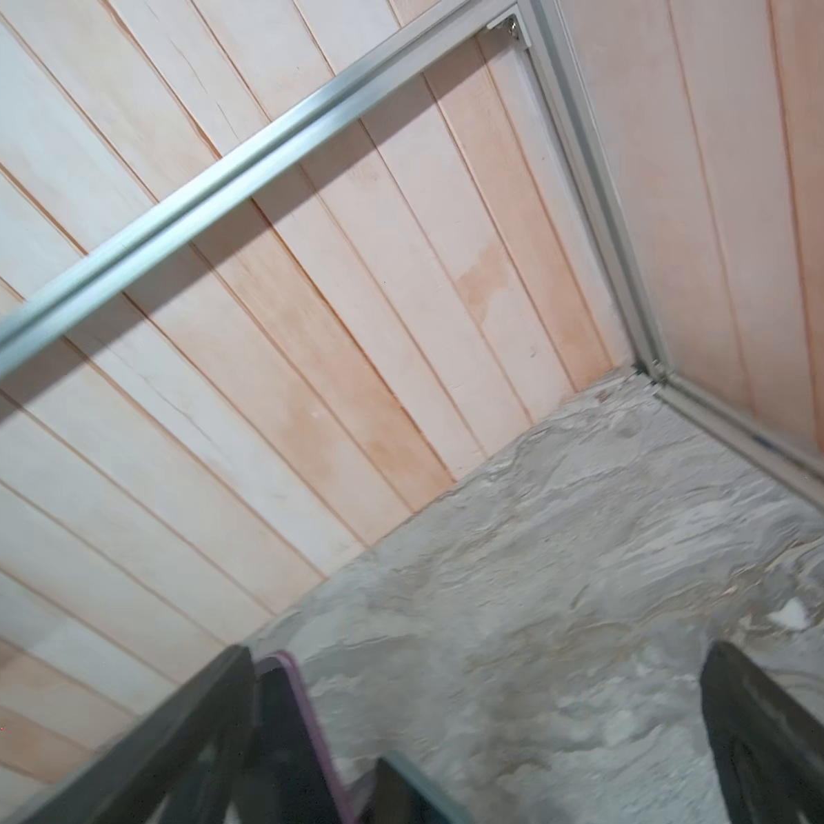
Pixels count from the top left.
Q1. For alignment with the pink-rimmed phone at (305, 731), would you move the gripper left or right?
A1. That's left.

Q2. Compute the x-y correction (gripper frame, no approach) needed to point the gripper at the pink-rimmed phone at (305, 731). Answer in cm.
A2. Move 10.0 centimetres to the left and 20.2 centimetres down.

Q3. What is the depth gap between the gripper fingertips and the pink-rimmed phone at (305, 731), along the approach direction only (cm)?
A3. It's 10.5 centimetres.

